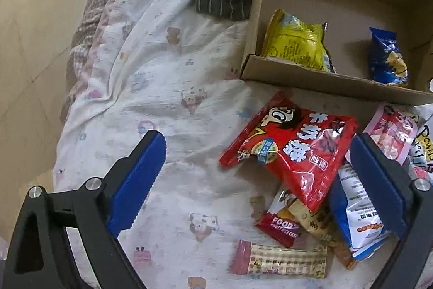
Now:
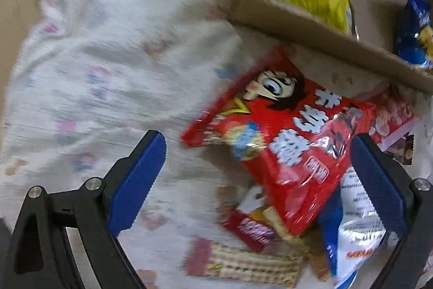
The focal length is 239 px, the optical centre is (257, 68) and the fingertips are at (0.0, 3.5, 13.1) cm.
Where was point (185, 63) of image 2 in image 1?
[214, 110]
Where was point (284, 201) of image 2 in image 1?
[300, 184]
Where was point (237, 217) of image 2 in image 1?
[268, 218]
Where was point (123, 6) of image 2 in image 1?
[158, 74]
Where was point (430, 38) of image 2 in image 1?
[396, 60]
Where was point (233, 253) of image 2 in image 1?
[269, 249]
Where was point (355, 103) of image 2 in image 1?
[339, 117]
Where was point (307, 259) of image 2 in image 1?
[332, 249]
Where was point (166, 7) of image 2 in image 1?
[193, 73]
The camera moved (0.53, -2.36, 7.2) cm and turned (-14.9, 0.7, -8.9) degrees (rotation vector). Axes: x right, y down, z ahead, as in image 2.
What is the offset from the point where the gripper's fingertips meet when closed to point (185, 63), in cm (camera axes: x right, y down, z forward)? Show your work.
Same point in image 1: (214, 110)
Lens distortion: too large to triangulate
Depth ≈ 17.1 cm
Right of the camera ≈ -5.3 cm
Down from the camera ≈ -0.4 cm
From the fingertips = (right, down, depth) - fingertips = (-5.3, -0.4, 17.1) - (0.0, 3.5, 13.1) = (-5.3, -3.9, 4.0) cm
Between the fingers? no
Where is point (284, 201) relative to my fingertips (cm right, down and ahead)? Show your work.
Same point in image 1: (300, 184)
Lens distortion: large, but it mostly cancels out here
Corrected for the turn = (300, 184) rotated by (14.9, -0.7, 8.9) degrees = (281, 119)
Parallax in y = 119 - 201 = -82 px
Pixels from centre = 119 - 68 = 51 px
Depth = (focal length · move down - pixels from centre · move ahead) / parallax = (239 · (-2.36) - 51 · 7.2) / (-82) = (-564.04 - 367.2) / (-82) = -931.24 / (-82) = 11.4 cm
Right of the camera ≈ 1.4 cm
Down from the camera ≈ 7.2 cm
From the fingertips = (right, down, depth) - fingertips = (1.4, 7.2, 11.4) - (0.0, 3.5, 13.1) = (1.4, 3.7, -1.7) cm
Between the fingers? no
